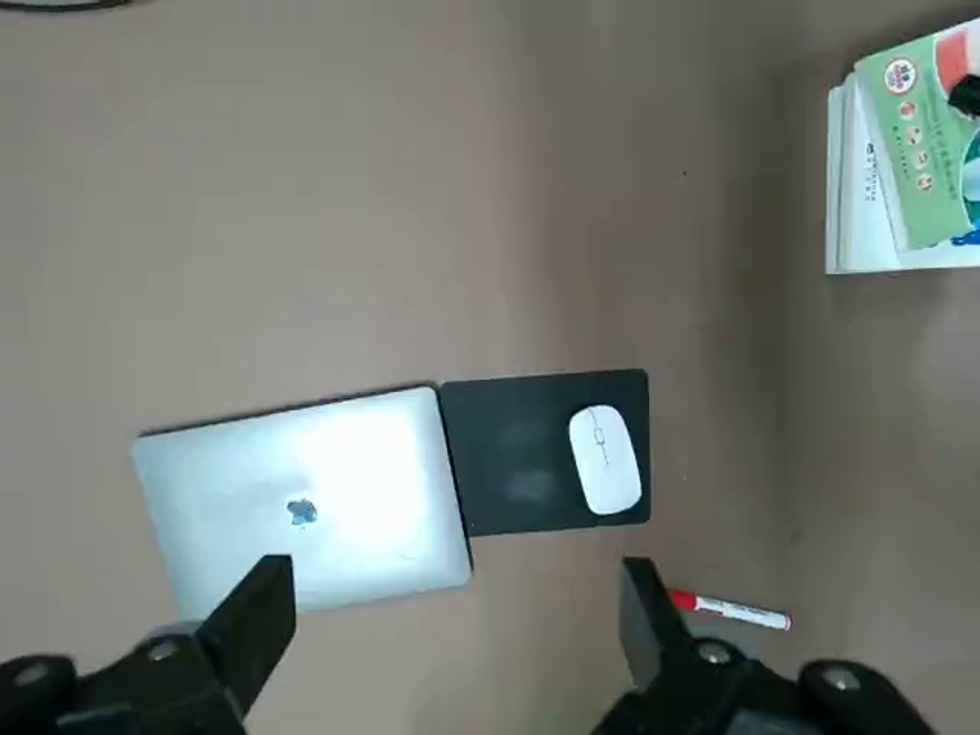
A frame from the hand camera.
Find the true width of the silver laptop seen at x=342, y=486. (Unit: inches) Return JSON. -> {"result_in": 8.2}
how long the silver laptop seen at x=342, y=486 in real life
(Unit: inches) Return JSON. -> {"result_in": 11.9}
please estimate depth for the silver laptop seen at x=342, y=486
(Unit: inches) Return JSON. -> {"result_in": 23.2}
